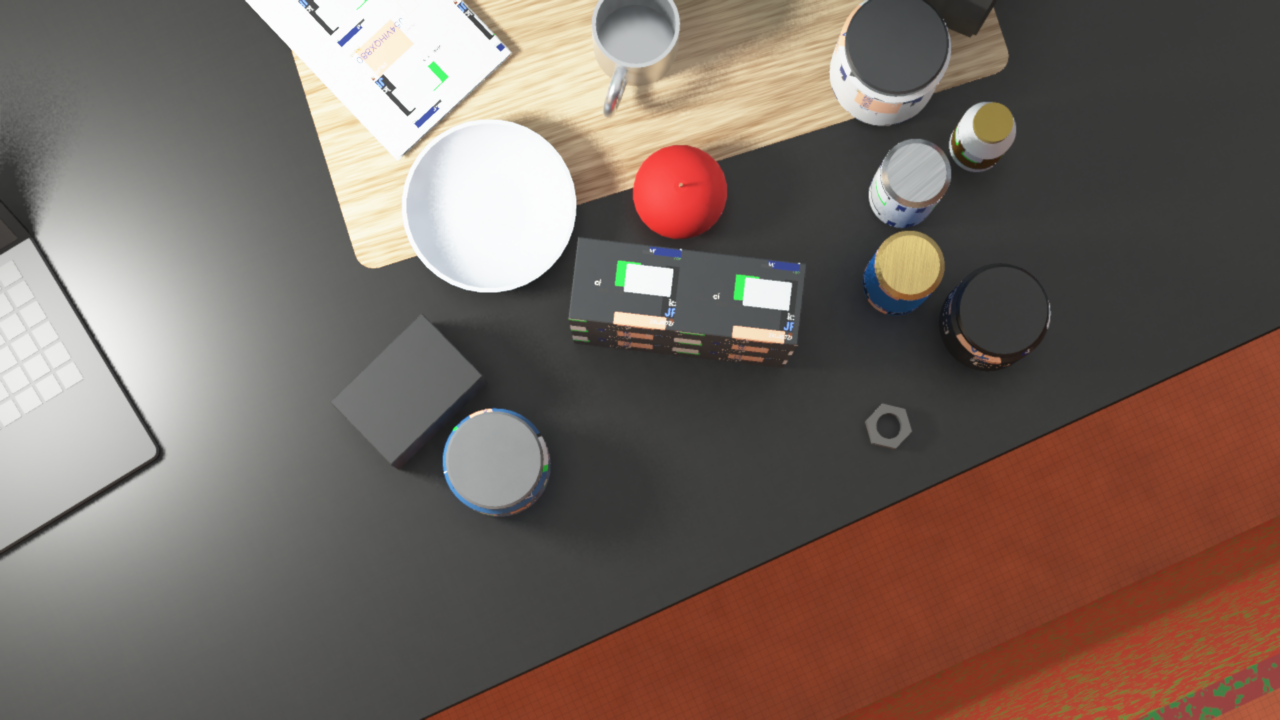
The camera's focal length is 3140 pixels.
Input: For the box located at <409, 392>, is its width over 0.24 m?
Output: no
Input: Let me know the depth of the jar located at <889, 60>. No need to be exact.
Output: 2.4 m
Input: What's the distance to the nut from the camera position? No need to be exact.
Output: 2.5 m
